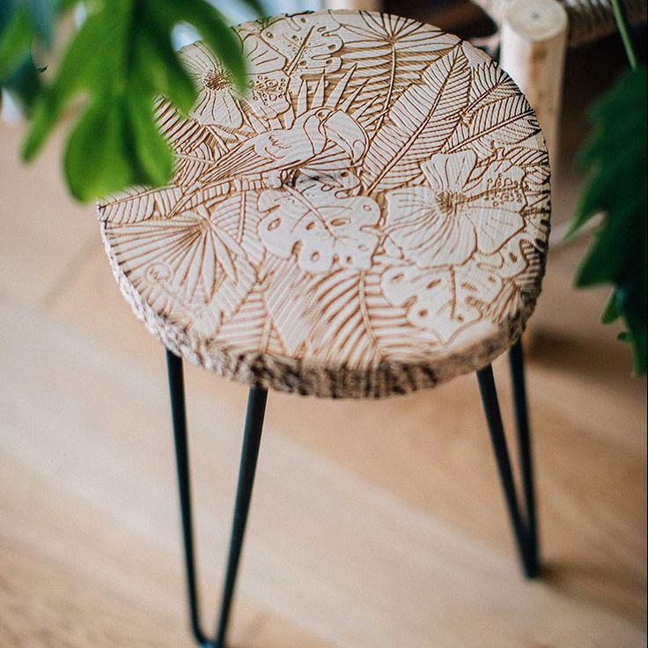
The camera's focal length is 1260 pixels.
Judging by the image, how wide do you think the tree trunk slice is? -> Somewhere near 32.1 cm.
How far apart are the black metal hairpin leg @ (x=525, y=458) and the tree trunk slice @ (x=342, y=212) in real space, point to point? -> About 39.9 cm.
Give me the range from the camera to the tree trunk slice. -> The camera is 91.1 cm from the tree trunk slice.
